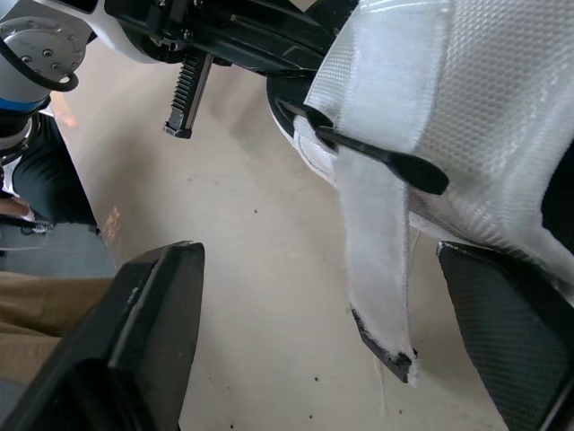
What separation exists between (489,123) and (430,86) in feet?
0.043

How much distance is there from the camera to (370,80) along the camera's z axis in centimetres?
7.8

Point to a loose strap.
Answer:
[376, 260]

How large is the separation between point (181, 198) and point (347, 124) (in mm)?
165

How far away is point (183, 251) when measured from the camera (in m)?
0.084

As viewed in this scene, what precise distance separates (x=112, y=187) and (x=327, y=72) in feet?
0.816

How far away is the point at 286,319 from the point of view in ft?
0.495

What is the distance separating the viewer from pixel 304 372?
0.452 ft

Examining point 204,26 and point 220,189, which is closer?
point 204,26

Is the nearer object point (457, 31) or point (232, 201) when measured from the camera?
point (457, 31)

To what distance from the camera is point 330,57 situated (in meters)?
0.095

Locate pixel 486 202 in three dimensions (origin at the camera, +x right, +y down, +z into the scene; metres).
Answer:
(0.039, -0.003, 0.069)

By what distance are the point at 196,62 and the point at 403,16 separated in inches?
5.08

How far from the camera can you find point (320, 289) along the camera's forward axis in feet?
0.482

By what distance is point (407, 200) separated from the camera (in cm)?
7.5

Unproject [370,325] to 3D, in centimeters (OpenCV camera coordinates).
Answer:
(2.2, 3.0, 9.6)

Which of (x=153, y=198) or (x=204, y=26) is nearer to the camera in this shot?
(x=204, y=26)

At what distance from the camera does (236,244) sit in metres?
0.185
